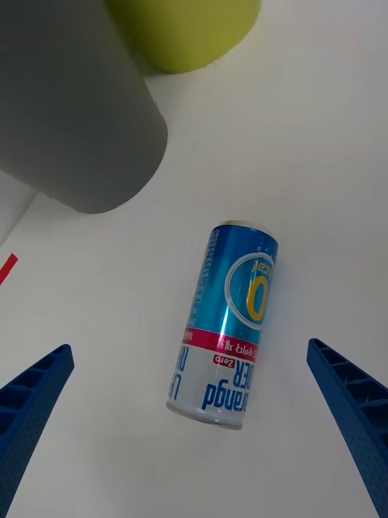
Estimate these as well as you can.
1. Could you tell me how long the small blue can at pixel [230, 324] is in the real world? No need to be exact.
Looks like 5 inches.
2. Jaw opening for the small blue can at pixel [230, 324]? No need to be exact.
roughly 2 inches
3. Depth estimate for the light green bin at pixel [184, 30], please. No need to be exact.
Approximately 14 inches.
